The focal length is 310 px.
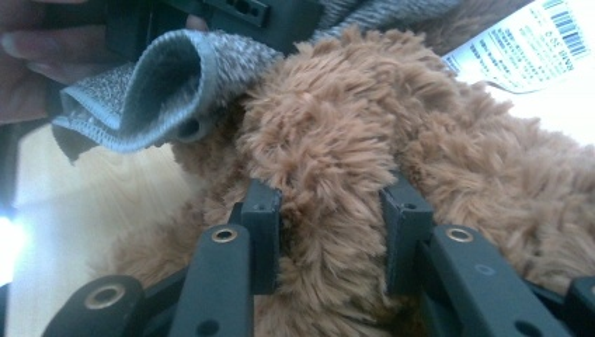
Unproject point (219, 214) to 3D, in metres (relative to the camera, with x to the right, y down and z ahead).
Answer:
(-0.029, 0.017, 0.114)

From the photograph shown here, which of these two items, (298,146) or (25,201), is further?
(25,201)

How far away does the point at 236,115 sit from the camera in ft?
0.380

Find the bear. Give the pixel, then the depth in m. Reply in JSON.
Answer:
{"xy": [330, 153], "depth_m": 0.088}

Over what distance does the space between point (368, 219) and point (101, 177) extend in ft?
0.995

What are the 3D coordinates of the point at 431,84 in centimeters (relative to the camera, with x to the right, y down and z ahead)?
(4.5, -2.8, 10.1)

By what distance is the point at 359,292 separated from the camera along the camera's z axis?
0.267 ft

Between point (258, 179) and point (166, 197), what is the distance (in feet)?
0.609

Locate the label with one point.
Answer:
(533,38)

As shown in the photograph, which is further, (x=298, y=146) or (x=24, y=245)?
(x=24, y=245)

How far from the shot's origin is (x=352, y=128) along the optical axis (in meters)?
0.090

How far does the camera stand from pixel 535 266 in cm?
7.9

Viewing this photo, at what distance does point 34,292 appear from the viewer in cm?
20.6

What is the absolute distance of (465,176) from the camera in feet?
0.302

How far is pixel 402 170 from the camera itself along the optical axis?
96 millimetres

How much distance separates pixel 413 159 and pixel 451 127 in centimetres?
1.6

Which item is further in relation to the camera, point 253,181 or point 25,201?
point 25,201

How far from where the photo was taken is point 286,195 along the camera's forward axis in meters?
0.087

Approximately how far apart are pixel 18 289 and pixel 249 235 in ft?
0.786
